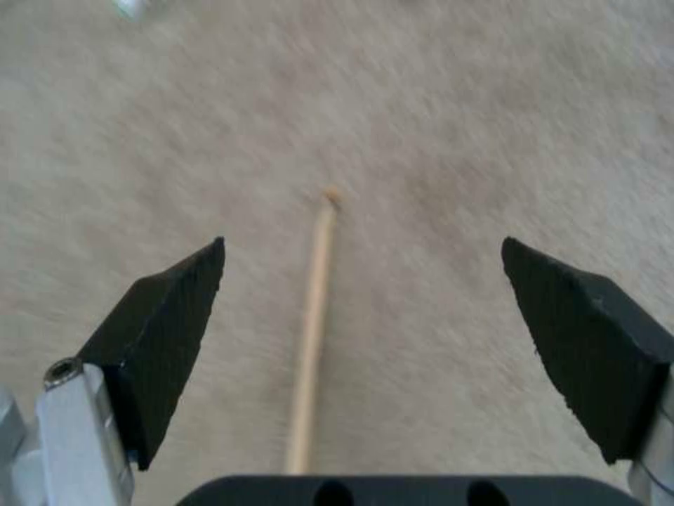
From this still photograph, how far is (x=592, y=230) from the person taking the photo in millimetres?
346

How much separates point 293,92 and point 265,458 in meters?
0.328

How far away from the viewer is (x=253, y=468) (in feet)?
0.912

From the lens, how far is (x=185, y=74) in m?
0.465

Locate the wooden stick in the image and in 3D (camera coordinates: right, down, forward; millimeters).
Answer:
[313,329], at (-25, 54, 327)

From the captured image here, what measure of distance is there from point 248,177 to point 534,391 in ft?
1.119

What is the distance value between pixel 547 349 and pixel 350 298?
0.248 m

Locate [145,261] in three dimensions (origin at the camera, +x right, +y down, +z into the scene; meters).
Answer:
(-0.203, 0.005, 0.354)

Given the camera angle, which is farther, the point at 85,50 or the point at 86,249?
the point at 85,50

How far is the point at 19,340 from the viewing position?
318mm

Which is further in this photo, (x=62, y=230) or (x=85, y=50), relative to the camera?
(x=85, y=50)

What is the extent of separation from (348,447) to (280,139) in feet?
0.913

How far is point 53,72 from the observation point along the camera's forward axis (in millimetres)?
461

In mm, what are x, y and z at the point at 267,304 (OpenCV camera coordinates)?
(-72, 37, 340)

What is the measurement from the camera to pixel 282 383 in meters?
0.311

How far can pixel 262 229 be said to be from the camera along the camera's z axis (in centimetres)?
37.3

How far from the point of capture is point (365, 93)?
1.399 feet
